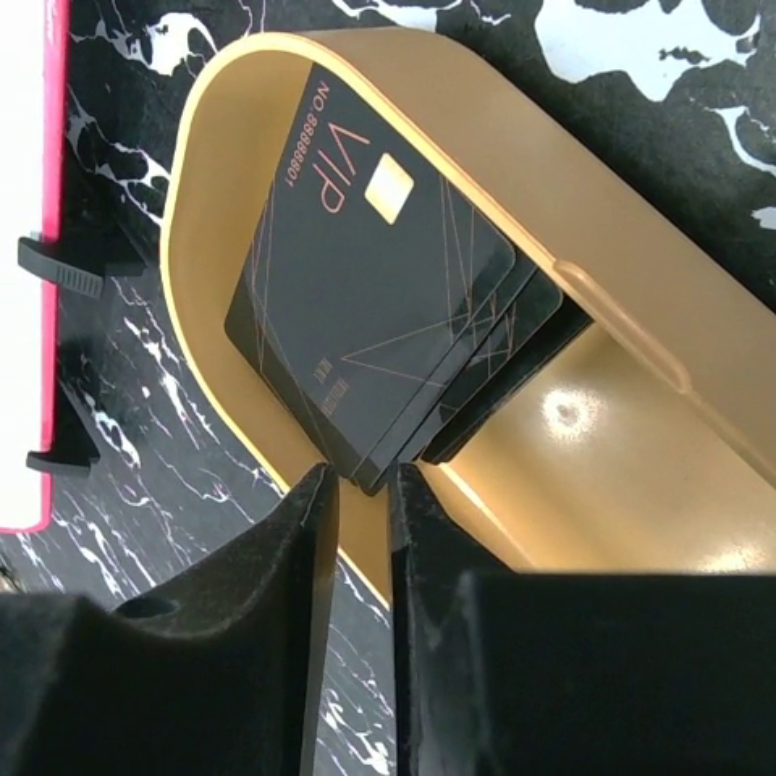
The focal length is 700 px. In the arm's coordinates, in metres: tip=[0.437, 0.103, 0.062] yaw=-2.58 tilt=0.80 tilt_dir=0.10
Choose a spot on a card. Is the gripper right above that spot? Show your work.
Card: at (372, 274)
Spot straight below the gripper: (407, 446)
Error right in the image ≈ -0.009 m
Error up in the image ≈ 0.039 m
Image right, in the arm's axes = (cos(yaw), sin(yaw)) = (cos(-2.58), sin(-2.58)) = (-0.846, -0.533)
Image up, in the arm's axes = (-sin(yaw), cos(yaw)) = (0.533, -0.846)
Move = error right × image right + error up × image up = -0.009 × (-0.846, -0.533) + 0.039 × (0.533, -0.846) = (0.028, -0.028) m
Goal = tip + move = (0.437, 0.103) + (0.028, -0.028) = (0.465, 0.075) m
Length of the move = √(0.028² + (-0.028)²) = 0.040 m
Lined up (within 0.02 m)? 0.040 ≥ 0.02, so no
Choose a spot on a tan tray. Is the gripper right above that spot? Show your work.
Tan tray: at (687, 451)
Spot straight below the gripper: (407, 446)
Error right in the image ≈ 0.052 m
Error up in the image ≈ 0.009 m
Image right, in the arm's axes = (cos(yaw), sin(yaw)) = (cos(-2.58), sin(-2.58)) = (-0.846, -0.533)
Image up, in the arm's axes = (-sin(yaw), cos(yaw)) = (0.533, -0.846)
Move = error right × image right + error up × image up = 0.052 × (-0.846, -0.533) + 0.009 × (0.533, -0.846) = (-0.039, -0.035) m
Goal = tip + move = (0.437, 0.103) + (-0.039, -0.035) = (0.398, 0.068) m
Length of the move = √((-0.039)² + (-0.035)²) = 0.052 m
Lined up (within 0.02 m)? 0.052 ≥ 0.02, so no
